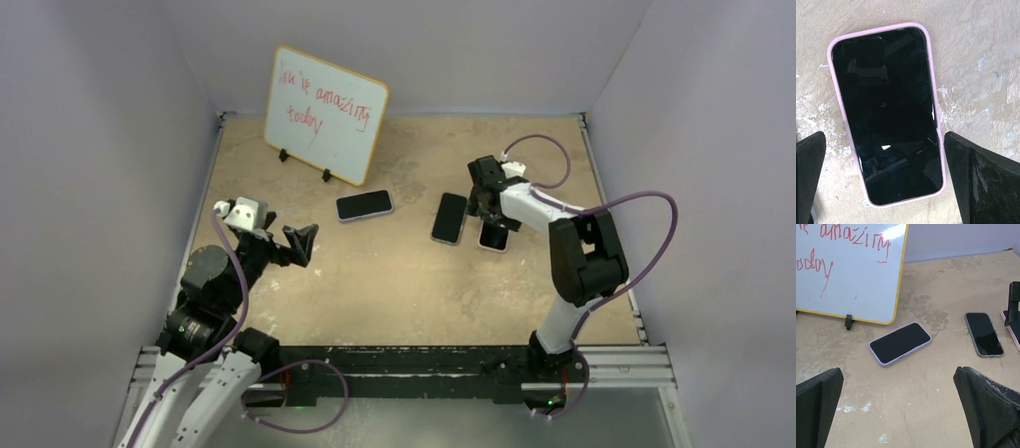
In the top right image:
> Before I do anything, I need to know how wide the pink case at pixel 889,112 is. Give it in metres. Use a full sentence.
To grasp the pink case at pixel 889,112, the gripper must open about 0.078 metres.
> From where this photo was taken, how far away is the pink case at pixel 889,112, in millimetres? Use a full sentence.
The depth of the pink case at pixel 889,112 is 163 millimetres.
